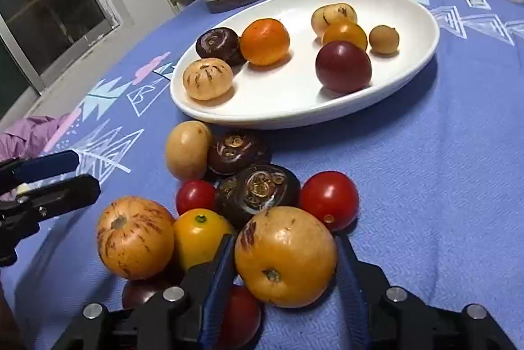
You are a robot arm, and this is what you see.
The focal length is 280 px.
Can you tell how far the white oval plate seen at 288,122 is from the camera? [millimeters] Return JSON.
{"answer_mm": 165}
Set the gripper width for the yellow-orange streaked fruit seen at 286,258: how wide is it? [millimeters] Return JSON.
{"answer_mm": 42}
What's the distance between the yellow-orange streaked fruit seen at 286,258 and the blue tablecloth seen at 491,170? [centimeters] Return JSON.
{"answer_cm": 13.3}
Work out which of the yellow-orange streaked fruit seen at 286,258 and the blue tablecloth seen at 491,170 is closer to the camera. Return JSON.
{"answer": "yellow-orange streaked fruit"}
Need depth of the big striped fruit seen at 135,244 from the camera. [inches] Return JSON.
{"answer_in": 3.8}
